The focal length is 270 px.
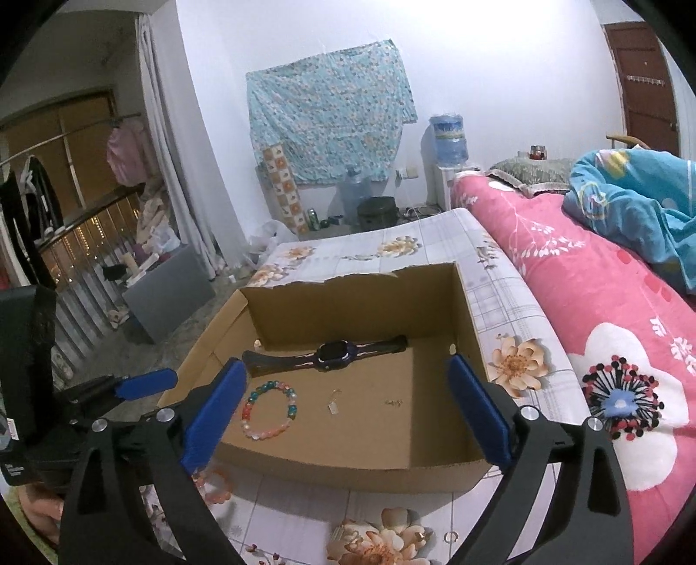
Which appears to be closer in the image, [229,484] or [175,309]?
[229,484]

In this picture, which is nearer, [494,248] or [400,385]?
[400,385]

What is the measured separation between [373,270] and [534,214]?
41.8 cm

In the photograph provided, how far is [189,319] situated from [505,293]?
169.6cm

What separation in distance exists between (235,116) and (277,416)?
2184 mm

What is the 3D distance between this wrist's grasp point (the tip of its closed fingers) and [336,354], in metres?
0.229

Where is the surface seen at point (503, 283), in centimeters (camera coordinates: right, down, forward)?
(25.1, -0.6, 37.1)

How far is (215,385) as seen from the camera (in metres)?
0.086

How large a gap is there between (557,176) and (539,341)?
66.7 centimetres

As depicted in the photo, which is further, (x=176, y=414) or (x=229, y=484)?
(x=229, y=484)

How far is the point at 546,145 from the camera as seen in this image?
1.518 meters

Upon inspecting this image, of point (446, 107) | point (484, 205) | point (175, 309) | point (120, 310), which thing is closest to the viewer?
point (484, 205)

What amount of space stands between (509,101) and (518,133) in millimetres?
279

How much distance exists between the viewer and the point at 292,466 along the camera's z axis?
0.164 meters

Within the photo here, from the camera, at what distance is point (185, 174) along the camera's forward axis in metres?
1.495

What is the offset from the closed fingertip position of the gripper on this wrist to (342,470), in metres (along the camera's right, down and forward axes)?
(-0.003, 0.080, 0.012)

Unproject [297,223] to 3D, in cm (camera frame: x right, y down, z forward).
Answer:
(-38.5, -52.4, 212.3)

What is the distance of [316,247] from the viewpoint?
72.5cm

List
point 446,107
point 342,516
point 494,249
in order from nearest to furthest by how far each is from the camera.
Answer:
point 342,516 → point 494,249 → point 446,107

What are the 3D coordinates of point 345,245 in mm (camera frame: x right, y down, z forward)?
(2, -110, 694)

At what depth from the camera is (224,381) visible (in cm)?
9.0

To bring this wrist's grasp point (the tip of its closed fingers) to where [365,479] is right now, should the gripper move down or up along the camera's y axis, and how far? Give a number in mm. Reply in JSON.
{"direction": "down", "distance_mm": 99}

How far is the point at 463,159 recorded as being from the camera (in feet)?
5.433

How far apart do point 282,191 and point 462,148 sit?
1.415m

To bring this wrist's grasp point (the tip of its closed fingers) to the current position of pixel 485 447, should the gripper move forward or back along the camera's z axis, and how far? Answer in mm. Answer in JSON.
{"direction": "back", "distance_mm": 61}

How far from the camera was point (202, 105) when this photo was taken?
4.280ft

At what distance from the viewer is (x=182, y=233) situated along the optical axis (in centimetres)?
165.8
